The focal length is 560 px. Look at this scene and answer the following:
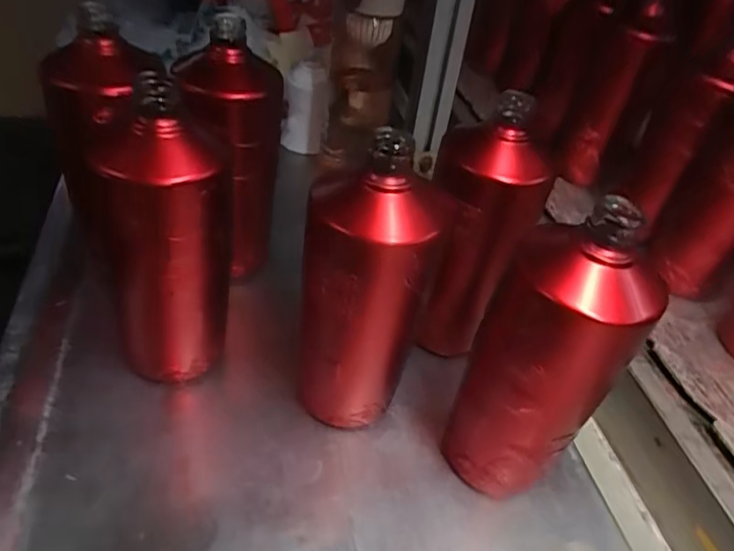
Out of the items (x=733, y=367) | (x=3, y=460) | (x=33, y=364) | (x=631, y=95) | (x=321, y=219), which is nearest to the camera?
(x=321, y=219)

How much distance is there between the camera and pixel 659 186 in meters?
0.600

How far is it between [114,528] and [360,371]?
17.5 cm

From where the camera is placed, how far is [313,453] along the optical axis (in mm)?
393

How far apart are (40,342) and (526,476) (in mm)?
363

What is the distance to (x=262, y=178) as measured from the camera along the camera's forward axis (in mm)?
479

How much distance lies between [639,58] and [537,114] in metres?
0.151

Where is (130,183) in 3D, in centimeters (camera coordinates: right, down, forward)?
(-12.7, -4.9, 30.1)

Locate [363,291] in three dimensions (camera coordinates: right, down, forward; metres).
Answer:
(-0.002, 0.009, 0.315)

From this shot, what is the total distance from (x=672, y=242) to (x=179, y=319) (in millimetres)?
472

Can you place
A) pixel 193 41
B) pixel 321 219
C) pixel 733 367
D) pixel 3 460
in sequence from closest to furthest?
pixel 321 219
pixel 3 460
pixel 733 367
pixel 193 41

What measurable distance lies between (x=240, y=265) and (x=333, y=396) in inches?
7.10

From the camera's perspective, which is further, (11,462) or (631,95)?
(631,95)

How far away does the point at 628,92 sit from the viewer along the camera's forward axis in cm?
66.0

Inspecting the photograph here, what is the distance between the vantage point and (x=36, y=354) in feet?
1.352

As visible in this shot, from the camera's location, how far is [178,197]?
307 mm

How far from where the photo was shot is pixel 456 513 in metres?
0.378

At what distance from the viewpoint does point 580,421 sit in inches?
13.29

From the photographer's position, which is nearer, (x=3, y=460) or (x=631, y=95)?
(x=3, y=460)

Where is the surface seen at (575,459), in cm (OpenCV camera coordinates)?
(15.5, 13.8, 41.9)

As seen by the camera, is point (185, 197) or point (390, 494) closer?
point (185, 197)

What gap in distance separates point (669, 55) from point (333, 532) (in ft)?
2.007

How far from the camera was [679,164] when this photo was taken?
22.75 inches
